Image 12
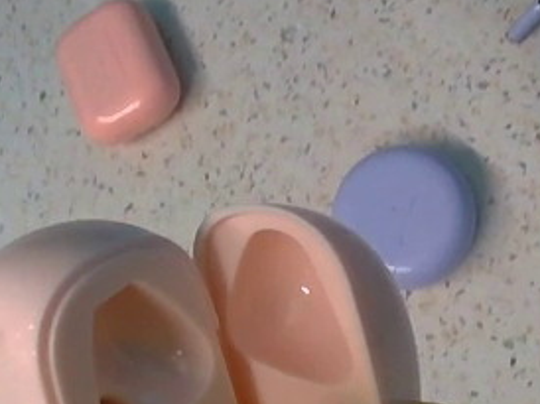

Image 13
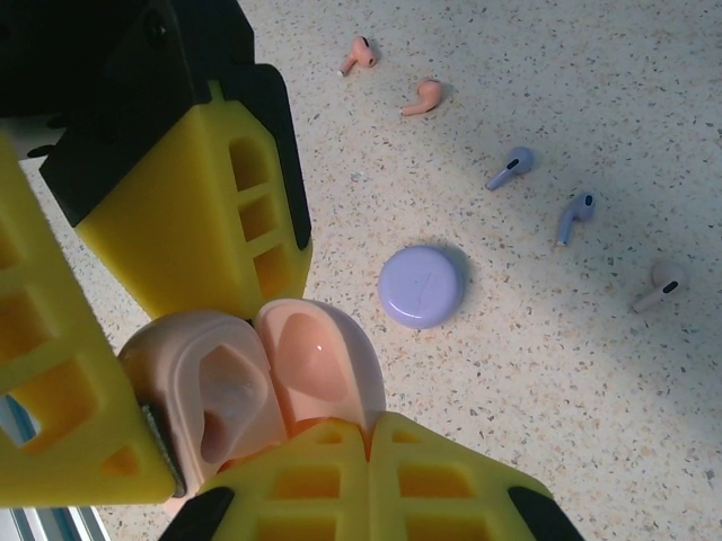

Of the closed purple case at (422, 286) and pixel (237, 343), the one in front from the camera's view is pixel (237, 343).
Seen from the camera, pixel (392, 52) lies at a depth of 327 mm.
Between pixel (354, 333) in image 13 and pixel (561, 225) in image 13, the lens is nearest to pixel (354, 333) in image 13.
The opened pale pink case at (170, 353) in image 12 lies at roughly 85 mm from the camera.
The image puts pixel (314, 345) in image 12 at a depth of 84 mm.
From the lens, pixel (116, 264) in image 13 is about 111 mm away.
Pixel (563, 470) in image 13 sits 224 mm from the camera.
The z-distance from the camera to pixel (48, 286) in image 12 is 75 mm.
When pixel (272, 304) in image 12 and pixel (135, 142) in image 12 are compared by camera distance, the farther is pixel (135, 142) in image 12.
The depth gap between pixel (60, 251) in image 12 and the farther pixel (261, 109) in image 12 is 227 mm.
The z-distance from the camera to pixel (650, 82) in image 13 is 265 mm.
